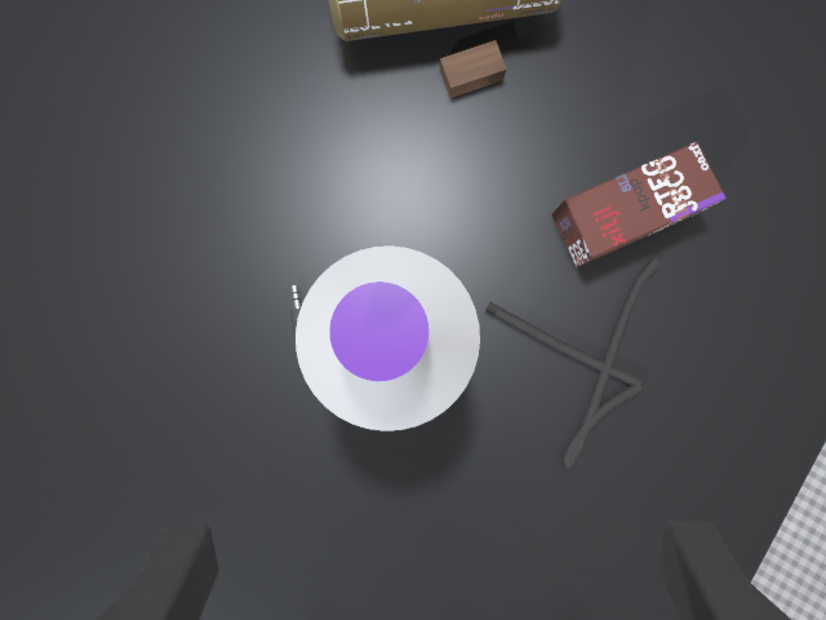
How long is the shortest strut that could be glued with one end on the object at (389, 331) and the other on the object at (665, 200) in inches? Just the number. 3
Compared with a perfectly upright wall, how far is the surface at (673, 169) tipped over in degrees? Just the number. 90
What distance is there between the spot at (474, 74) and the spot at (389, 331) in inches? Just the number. 8
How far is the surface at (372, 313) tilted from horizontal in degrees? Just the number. 0
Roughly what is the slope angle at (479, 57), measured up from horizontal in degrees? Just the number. 0
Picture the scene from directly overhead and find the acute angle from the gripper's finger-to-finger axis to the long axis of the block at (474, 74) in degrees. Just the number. 18
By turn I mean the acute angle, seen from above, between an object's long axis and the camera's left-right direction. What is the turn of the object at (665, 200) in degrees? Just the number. 24
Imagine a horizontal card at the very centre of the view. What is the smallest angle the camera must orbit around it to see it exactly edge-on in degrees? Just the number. 85
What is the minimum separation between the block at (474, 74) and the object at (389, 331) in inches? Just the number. 4
